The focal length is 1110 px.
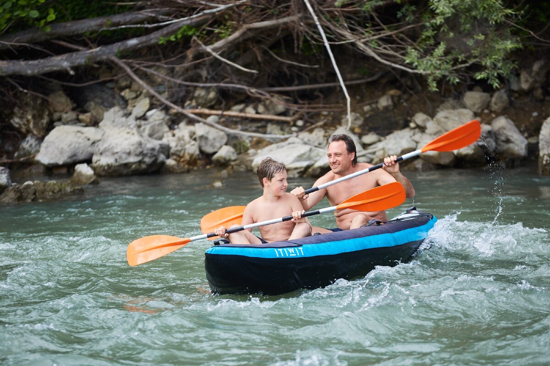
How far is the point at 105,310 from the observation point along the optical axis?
21.8ft

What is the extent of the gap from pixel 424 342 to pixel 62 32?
1455 centimetres

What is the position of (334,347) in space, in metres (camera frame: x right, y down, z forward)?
(0.29, 0.81, 5.49)

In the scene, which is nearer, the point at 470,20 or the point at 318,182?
the point at 318,182

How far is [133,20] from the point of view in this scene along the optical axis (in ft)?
63.5

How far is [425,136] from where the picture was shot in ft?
60.8

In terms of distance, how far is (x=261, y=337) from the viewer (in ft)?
19.0

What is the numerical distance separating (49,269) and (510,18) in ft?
37.8

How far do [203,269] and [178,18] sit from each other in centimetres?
1144

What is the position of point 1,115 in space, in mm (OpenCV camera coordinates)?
(-5199, -1286, 21062)

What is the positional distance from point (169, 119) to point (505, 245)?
1273 cm

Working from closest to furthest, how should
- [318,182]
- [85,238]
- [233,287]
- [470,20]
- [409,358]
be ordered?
1. [409,358]
2. [233,287]
3. [318,182]
4. [85,238]
5. [470,20]

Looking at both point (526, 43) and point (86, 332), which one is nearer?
point (86, 332)

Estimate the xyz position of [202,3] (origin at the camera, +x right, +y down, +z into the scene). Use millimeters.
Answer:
(-1183, -2942, 18156)

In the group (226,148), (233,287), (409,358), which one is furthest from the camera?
(226,148)

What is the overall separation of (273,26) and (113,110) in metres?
4.47

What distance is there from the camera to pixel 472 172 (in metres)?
16.9

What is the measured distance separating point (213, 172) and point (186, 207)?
483 centimetres

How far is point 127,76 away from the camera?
22.1 m

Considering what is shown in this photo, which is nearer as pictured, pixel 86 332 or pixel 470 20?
pixel 86 332

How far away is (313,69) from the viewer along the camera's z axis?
71.6 feet

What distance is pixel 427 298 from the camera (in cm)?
666

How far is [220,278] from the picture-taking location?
672 centimetres
